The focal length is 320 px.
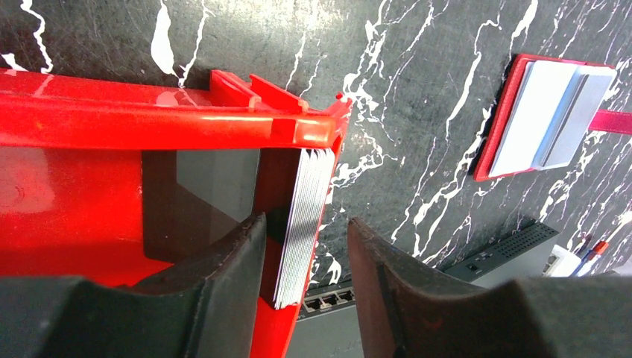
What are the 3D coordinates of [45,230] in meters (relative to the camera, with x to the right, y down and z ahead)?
(-0.118, 0.022, 0.142)

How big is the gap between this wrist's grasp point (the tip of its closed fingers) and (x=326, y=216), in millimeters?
75

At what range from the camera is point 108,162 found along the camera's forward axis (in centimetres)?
14.3

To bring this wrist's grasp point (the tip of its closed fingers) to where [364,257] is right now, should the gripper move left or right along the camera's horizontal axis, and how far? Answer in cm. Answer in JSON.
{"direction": "right", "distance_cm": 2.0}

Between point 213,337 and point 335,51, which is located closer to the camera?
point 213,337

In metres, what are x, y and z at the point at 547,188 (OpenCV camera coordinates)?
(0.271, 0.007, 0.363)

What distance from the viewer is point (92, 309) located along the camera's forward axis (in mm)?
38

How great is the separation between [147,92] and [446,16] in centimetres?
17.4

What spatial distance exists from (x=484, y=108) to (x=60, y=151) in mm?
269

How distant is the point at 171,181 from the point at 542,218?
0.430 m

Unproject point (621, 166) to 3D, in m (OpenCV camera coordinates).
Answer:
(0.427, -0.021, 0.437)

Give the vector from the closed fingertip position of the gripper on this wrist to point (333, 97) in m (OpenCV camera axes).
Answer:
(0.016, -0.066, 0.034)

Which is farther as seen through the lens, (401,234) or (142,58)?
(401,234)

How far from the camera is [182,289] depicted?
0.065 metres

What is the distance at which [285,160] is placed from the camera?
12.0 centimetres

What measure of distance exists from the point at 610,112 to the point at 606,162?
0.126 m

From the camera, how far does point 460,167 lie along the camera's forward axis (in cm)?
26.9

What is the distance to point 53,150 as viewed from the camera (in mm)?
130

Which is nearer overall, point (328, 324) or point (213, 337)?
point (213, 337)

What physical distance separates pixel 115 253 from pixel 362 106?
0.157 meters

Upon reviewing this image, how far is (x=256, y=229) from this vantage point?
12.4 cm

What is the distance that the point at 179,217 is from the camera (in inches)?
6.76

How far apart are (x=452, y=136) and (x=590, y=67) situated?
146mm

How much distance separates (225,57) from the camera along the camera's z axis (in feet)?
0.486

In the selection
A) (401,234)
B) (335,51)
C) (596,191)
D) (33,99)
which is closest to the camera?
(33,99)

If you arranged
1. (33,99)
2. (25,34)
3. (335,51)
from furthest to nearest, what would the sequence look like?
1. (335,51)
2. (25,34)
3. (33,99)

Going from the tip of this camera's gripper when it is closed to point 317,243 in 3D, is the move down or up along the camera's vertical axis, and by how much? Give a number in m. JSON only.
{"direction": "down", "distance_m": 0.026}
